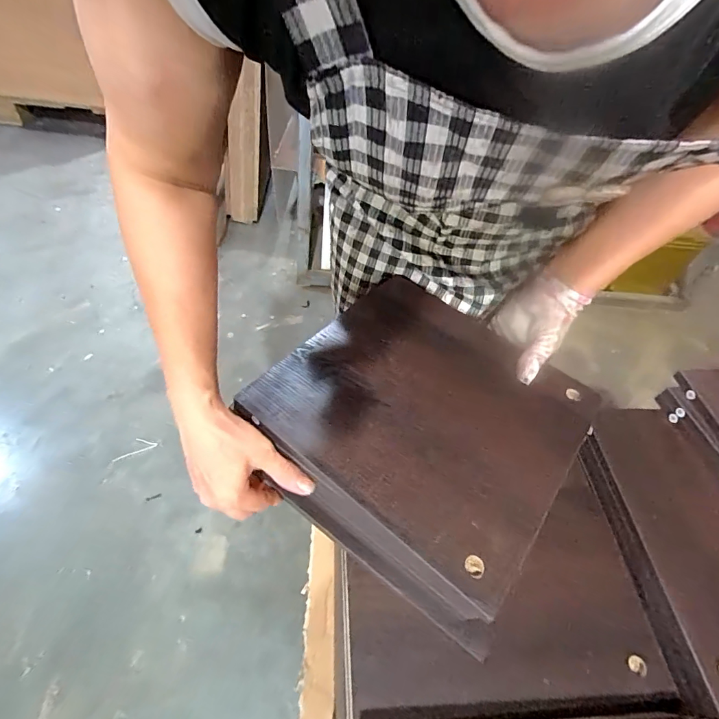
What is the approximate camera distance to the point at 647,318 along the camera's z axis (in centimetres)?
146.8

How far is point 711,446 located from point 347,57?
508 mm

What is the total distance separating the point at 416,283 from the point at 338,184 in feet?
0.499

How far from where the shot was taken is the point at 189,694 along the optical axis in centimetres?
70.0

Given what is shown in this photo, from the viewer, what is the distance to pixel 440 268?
0.473 m

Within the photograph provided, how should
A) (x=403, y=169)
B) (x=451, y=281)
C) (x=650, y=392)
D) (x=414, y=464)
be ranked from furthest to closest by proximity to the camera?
(x=650, y=392) > (x=451, y=281) > (x=414, y=464) > (x=403, y=169)

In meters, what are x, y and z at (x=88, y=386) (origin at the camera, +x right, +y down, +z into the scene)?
(-0.710, 0.071, 1.085)

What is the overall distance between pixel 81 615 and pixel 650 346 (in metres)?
1.693

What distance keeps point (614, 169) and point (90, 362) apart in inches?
49.25

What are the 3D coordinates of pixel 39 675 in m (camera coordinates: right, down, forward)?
(-0.547, 0.540, 0.707)

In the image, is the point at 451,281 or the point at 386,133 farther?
the point at 451,281

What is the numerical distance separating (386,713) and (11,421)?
1.107 m

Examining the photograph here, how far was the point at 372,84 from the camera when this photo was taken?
0.706 ft

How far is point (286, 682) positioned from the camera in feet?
2.357

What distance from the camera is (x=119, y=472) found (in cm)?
95.4

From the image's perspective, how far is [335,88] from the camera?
8.53 inches

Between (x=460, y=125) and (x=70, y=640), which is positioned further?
(x=70, y=640)

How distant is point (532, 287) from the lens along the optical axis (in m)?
0.472

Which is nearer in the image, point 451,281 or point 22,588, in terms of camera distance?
point 451,281

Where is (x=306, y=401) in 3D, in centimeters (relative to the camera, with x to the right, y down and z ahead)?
(-5.1, 4.0, 39.8)

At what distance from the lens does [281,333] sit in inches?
50.02

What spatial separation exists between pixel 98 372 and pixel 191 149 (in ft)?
3.297

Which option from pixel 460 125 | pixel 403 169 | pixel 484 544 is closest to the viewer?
pixel 460 125
